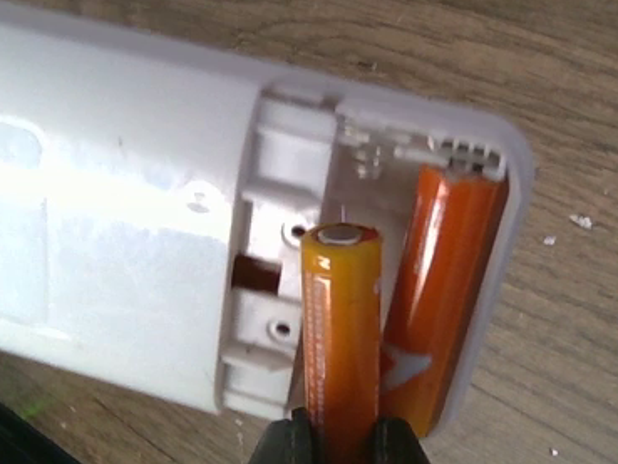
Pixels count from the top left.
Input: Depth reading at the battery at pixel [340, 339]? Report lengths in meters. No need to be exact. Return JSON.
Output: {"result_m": 0.08}
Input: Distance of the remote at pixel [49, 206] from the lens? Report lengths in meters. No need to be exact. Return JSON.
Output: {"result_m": 0.09}
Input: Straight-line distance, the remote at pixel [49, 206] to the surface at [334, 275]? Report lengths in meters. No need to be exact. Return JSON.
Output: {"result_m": 0.04}
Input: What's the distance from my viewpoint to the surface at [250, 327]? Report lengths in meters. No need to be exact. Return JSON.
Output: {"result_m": 0.10}
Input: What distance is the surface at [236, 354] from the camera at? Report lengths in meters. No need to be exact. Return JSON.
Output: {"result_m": 0.10}
